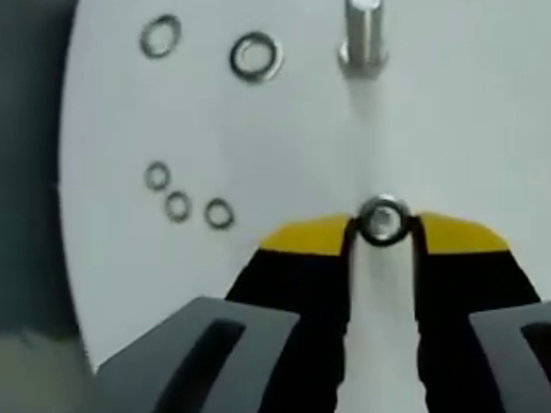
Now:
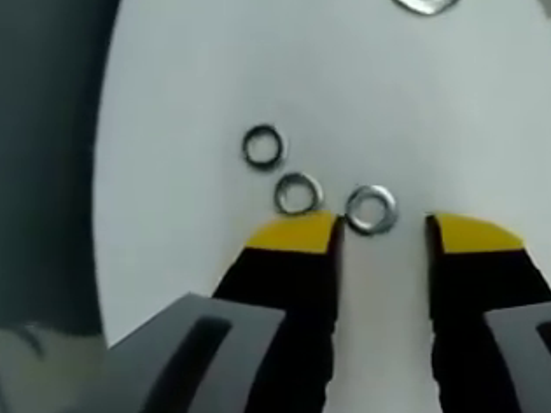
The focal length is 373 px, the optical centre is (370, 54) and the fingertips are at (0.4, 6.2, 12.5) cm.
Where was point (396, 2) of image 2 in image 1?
[238, 74]
